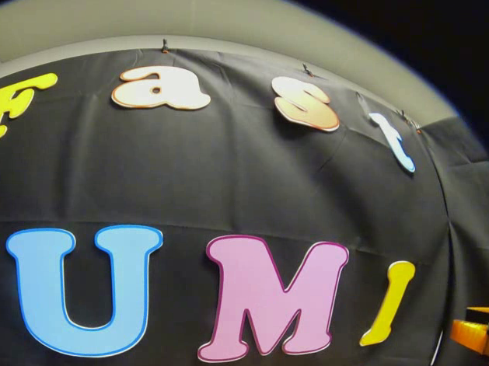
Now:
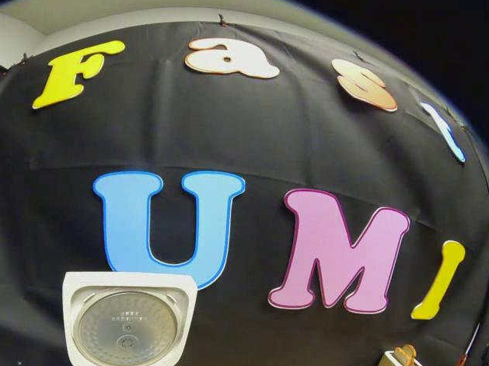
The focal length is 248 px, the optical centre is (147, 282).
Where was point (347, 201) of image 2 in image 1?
[277, 243]
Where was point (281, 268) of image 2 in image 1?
[209, 323]
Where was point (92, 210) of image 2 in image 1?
[7, 270]
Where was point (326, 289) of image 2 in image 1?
[261, 337]
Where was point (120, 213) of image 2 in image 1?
[33, 275]
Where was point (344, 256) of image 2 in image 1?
[276, 302]
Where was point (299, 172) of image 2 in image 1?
[223, 217]
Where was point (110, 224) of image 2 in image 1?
[25, 287]
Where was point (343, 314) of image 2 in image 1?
[282, 357]
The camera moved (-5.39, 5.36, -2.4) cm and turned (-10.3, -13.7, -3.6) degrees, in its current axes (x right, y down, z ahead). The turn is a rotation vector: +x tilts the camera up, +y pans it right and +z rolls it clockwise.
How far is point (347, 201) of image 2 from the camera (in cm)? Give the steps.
Same point in image 1: (277, 243)
Lens distortion: too large to triangulate
Estimated depth ≈ 37.9 cm
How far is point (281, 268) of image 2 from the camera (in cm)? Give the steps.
Same point in image 1: (209, 323)
Lens distortion: too large to triangulate
Estimated depth ≈ 49.0 cm
